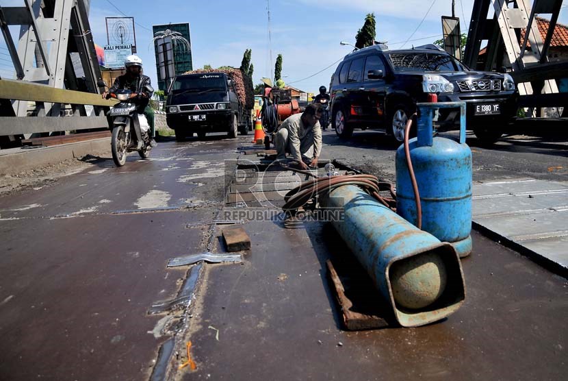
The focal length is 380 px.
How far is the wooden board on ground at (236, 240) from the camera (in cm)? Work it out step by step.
Edges: (222, 238), (250, 238)
Actual span ≈ 21.1 cm
Span in pixels = 250 - 222 = 28 px
Depth = focal length × actual span / span in pixels = 380 × 21.1 / 28 = 286.4 cm
